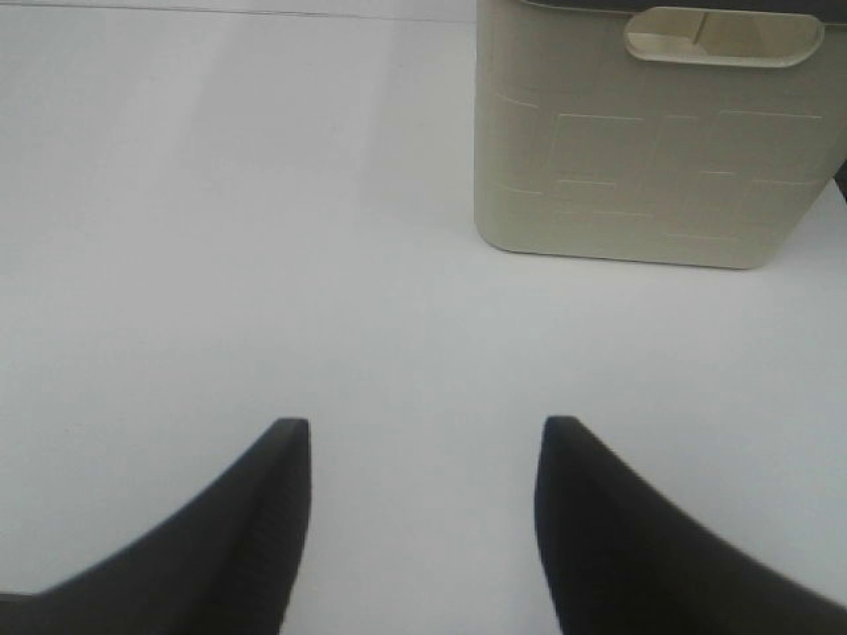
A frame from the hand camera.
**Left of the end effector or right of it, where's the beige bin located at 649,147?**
Right

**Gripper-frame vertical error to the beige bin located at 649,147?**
Up 19 mm

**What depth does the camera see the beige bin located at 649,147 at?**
Around 353 mm

